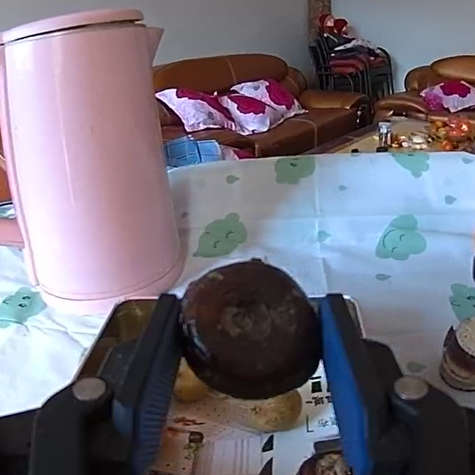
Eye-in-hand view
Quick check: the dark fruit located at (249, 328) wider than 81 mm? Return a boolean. false
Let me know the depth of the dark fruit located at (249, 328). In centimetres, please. 10.4 cm
